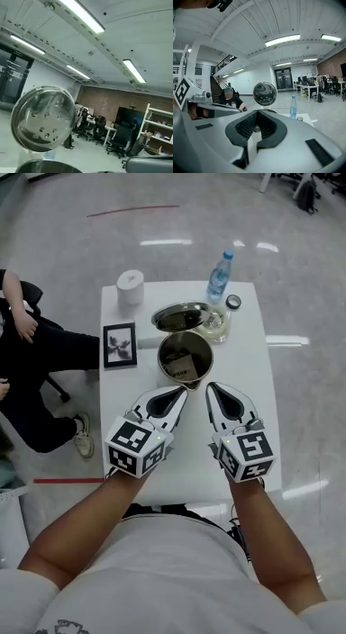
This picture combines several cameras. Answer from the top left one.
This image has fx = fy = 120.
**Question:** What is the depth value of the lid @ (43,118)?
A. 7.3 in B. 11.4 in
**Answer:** A

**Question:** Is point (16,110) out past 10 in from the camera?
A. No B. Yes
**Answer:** A

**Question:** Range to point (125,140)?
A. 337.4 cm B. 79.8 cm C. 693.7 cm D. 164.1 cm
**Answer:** A

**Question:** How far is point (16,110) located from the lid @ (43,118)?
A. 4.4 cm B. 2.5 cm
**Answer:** A

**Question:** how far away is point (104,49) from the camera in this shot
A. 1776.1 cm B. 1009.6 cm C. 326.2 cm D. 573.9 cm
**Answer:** C

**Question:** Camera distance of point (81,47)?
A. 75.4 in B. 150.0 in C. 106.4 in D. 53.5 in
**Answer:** B

